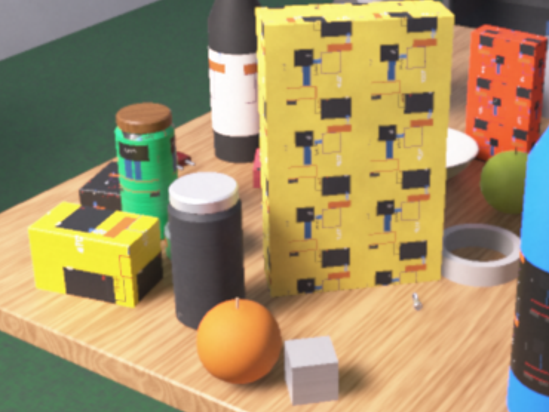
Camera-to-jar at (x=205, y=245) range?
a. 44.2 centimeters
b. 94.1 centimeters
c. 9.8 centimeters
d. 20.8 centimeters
b
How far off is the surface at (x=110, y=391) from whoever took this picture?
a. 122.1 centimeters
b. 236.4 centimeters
b
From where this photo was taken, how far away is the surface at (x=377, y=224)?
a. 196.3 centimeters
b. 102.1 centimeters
b
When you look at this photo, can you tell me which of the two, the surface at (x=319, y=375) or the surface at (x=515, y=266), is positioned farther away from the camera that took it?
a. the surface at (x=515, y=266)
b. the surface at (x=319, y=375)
a
